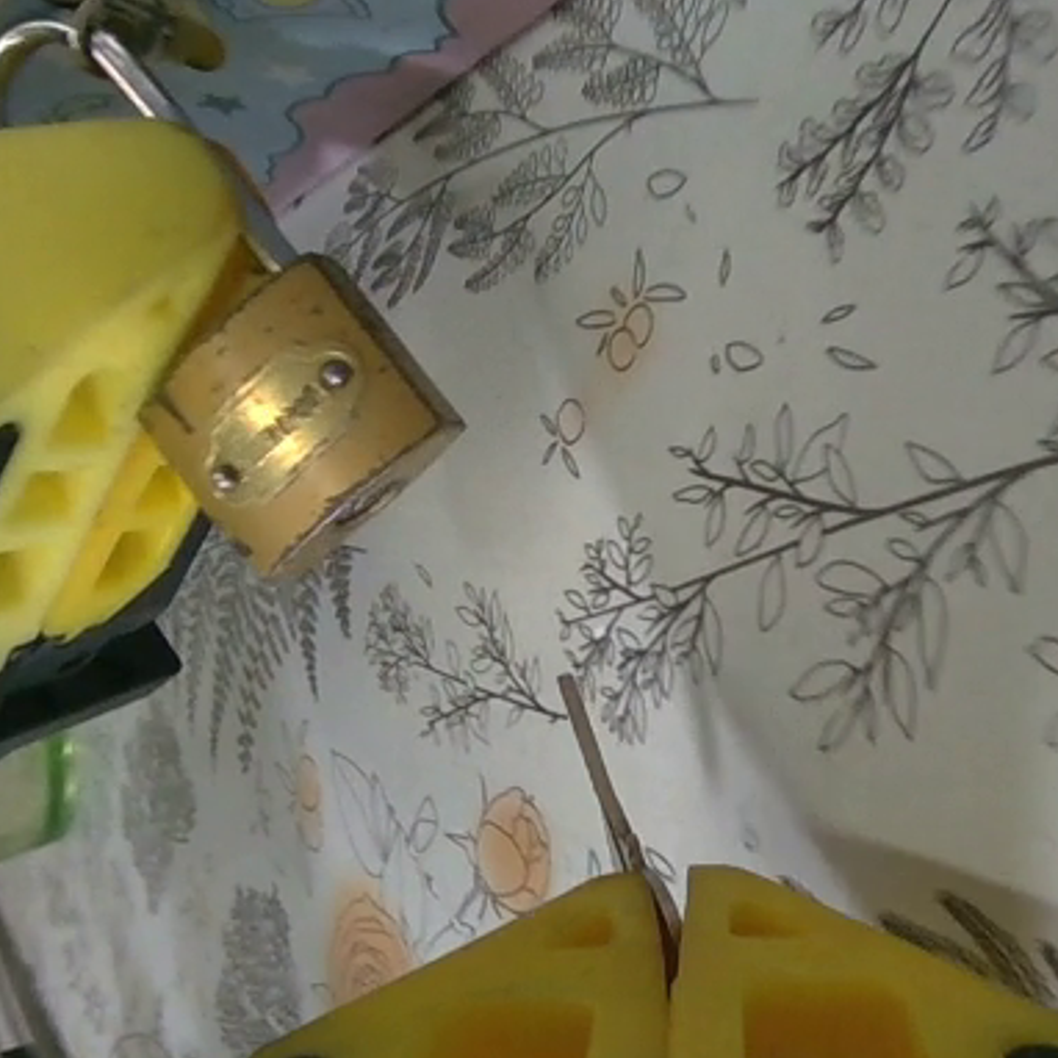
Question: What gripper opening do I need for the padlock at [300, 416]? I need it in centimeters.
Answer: Best guess: 2.9 centimeters.

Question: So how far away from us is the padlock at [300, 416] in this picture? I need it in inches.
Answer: About 4.8 inches from the camera.

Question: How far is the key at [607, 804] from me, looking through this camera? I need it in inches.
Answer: It's about 4.8 inches away.

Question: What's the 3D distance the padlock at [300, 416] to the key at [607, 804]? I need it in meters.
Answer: Straight line: 0.056 meters.

